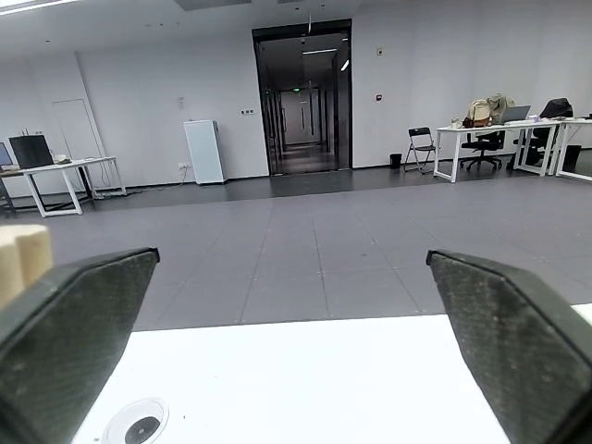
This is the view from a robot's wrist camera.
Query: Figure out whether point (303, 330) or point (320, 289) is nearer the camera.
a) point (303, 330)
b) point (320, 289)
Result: a
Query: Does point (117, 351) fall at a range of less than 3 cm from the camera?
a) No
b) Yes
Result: a
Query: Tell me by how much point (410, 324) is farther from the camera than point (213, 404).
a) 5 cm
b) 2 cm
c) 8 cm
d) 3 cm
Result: c
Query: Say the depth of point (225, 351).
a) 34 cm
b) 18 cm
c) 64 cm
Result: a
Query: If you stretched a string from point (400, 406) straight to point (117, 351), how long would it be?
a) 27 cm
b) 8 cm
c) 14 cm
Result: a
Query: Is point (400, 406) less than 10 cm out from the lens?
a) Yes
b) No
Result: b
